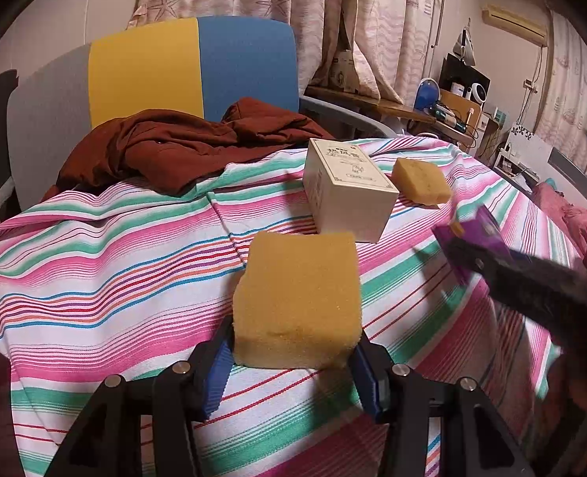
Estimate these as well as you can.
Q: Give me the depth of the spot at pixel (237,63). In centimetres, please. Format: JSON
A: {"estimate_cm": 65.0}
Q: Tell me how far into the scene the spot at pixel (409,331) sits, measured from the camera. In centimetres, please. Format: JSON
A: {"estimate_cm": 12.6}
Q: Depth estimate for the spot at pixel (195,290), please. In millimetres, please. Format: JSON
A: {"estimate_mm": 131}
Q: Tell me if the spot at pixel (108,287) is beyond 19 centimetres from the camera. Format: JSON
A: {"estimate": false}
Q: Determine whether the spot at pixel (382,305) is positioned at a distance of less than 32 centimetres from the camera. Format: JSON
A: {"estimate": true}
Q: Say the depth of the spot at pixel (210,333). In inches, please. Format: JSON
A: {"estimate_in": 4.4}
